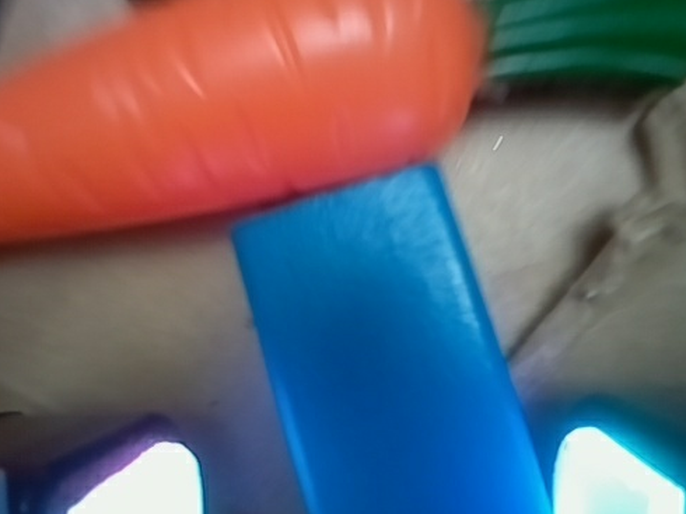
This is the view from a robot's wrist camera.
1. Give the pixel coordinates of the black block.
I don't see any black block in this image.
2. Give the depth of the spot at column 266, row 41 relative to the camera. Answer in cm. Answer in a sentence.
The spot at column 266, row 41 lies at roughly 5.2 centimetres from the camera.
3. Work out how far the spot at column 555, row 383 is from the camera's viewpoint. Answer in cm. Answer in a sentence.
The distance between the lens and the spot at column 555, row 383 is 7.2 centimetres.
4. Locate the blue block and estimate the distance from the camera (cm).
column 377, row 385, 5.9 centimetres
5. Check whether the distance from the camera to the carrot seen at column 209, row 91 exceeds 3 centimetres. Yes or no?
yes
